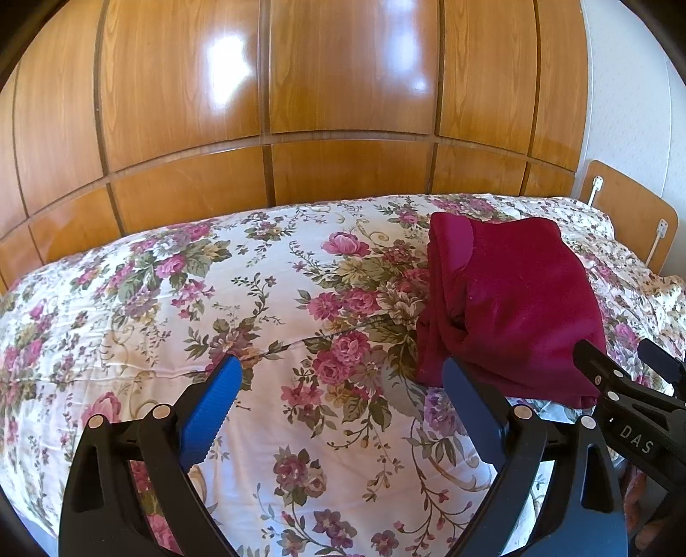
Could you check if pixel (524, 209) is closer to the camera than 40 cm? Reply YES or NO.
NO
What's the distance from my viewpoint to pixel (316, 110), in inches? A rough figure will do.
18 in
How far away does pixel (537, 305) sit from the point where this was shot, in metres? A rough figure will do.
0.17 m
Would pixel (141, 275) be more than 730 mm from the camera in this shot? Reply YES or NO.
NO
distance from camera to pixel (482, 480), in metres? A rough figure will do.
0.13 m
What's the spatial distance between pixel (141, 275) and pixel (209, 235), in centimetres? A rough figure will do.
13 cm
